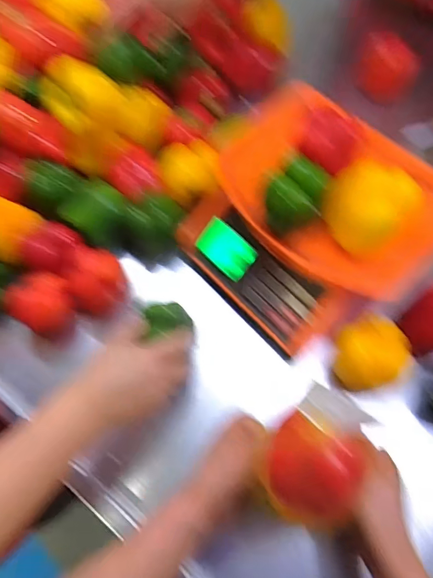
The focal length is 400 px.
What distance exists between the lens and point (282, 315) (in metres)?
0.526

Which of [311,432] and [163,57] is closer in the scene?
[311,432]

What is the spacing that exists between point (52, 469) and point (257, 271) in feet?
1.083

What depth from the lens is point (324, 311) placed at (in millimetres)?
509

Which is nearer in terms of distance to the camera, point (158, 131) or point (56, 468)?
point (56, 468)

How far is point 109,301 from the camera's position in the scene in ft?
1.862

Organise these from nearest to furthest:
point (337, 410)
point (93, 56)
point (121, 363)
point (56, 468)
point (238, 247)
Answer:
point (337, 410) → point (56, 468) → point (121, 363) → point (238, 247) → point (93, 56)

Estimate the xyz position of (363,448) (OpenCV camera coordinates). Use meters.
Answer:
(0.106, 0.115, 0.291)

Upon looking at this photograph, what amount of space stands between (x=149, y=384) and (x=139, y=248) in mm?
246

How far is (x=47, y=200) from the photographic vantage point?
1.877 feet

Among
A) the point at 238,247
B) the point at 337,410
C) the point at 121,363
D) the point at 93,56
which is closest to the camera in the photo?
the point at 337,410

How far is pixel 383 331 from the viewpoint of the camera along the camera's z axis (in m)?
0.488

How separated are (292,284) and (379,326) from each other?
0.116 metres

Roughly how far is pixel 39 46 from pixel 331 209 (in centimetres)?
57.3

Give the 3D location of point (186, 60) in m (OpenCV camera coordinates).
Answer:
(-0.050, -0.380, 0.673)

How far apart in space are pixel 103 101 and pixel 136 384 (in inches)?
16.45

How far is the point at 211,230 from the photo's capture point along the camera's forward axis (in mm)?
564

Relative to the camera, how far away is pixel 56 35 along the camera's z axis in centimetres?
69.6

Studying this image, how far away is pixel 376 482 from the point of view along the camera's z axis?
395 millimetres

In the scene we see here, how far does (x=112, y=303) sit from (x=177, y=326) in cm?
12.8

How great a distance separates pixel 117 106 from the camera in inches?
23.81

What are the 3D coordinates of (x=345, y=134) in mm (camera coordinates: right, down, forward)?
(141, -168, 441)
